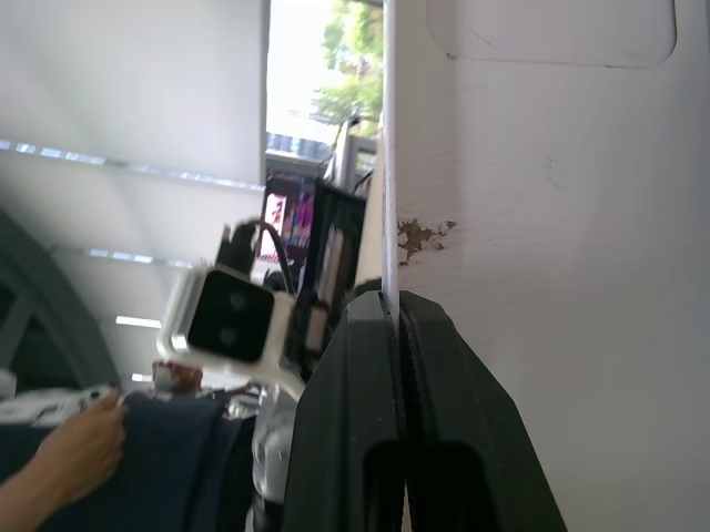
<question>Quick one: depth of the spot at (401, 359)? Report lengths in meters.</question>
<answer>0.07</answer>
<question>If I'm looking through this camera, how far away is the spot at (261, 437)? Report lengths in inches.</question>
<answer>14</answer>
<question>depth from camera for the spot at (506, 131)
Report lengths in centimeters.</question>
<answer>13</answer>
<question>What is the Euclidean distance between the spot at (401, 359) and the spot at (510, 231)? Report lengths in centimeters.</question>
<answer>7</answer>
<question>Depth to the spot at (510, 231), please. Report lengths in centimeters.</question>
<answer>12</answer>
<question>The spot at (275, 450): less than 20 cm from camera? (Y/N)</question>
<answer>N</answer>
